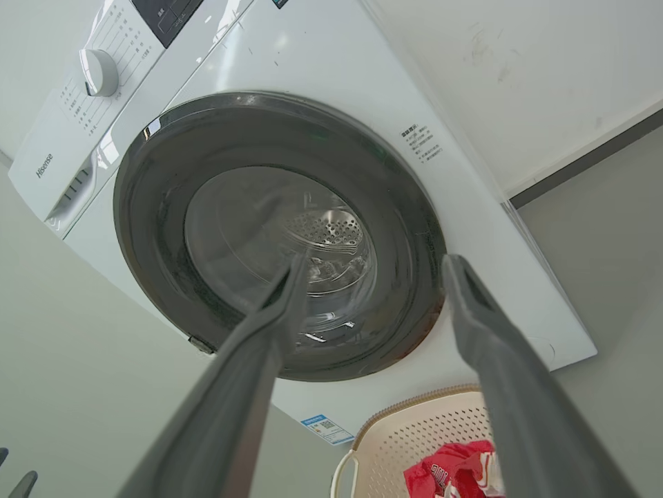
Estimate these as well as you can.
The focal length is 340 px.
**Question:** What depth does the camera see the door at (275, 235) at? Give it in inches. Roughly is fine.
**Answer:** approximately 22 in

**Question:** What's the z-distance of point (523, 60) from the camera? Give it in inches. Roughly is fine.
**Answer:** approximately 31 in

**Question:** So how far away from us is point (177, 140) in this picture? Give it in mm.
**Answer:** approximately 416 mm

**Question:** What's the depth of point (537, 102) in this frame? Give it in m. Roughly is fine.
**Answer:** approximately 0.84 m

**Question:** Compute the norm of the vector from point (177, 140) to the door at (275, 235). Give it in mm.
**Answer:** approximately 207 mm

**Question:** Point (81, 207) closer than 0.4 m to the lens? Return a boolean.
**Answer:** false

